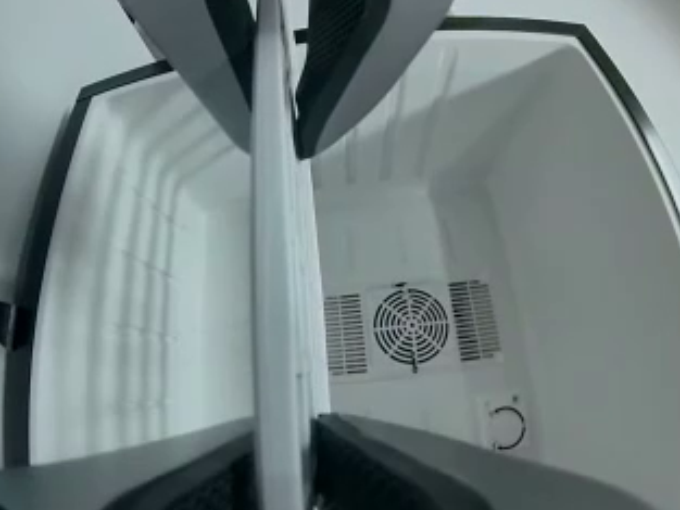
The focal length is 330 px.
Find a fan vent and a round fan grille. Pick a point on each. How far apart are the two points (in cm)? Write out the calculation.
Fan vent: at (472, 302), depth ~ 35.8 cm
Round fan grille: at (409, 322), depth ~ 36.1 cm
Offset across the image ~ 7.9 cm
Depth offset = 36.1 - 35.8 = 0.3 cm
Total distance = sqrt(offset across the image**2 + depth offset**2) = sqrt(7.9**2 + 0.3**2) = 7.9 cm
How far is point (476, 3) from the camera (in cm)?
84.2
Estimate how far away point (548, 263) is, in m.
0.288
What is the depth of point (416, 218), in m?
0.397
